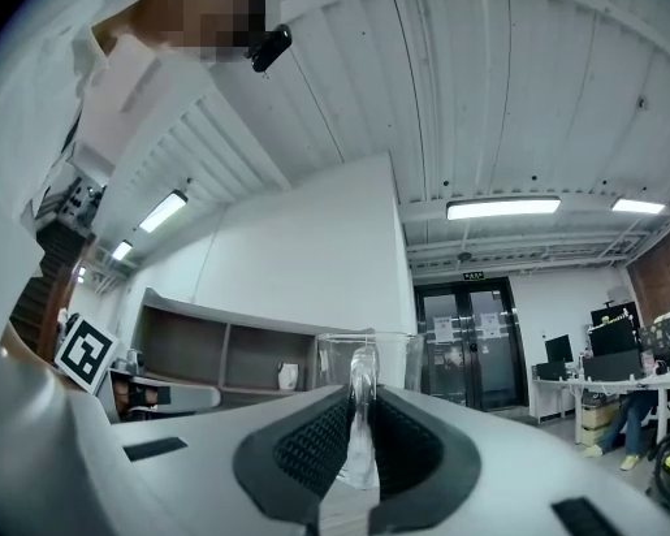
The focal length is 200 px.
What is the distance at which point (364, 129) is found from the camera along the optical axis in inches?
57.06

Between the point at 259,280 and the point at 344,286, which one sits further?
the point at 259,280

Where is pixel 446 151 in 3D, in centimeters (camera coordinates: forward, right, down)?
(146.3, 96.7, -108.2)

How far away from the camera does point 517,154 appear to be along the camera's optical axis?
1.236 m

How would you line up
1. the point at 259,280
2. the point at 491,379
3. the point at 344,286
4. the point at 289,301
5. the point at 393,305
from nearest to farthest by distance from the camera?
the point at 393,305 → the point at 344,286 → the point at 289,301 → the point at 259,280 → the point at 491,379

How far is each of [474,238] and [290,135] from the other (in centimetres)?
251.6

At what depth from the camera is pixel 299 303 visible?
1.199m

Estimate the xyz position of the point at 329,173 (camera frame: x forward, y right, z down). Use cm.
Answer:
(174.9, -6.4, -87.2)

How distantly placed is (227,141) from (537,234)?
388.0 cm

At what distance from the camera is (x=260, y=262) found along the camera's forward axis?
154.2 centimetres

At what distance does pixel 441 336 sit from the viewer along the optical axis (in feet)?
9.912

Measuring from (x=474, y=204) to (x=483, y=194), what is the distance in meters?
0.621

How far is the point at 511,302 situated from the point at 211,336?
409.8 cm

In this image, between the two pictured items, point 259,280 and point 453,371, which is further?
point 453,371

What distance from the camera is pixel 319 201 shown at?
160.1 centimetres

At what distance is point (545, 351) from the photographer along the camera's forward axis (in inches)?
76.16

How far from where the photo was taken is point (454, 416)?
0.181ft
